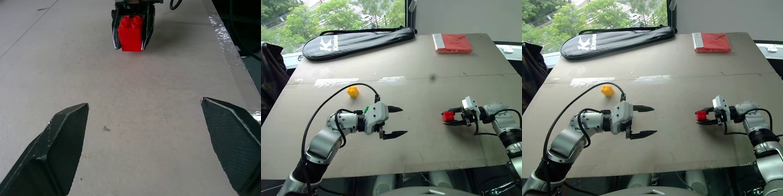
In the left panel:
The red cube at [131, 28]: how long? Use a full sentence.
The true length of the red cube at [131, 28], not its pixel size, is 4.7 centimeters.

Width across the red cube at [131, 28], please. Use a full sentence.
From the image, the width of the red cube at [131, 28] is estimated at 3.3 centimeters.

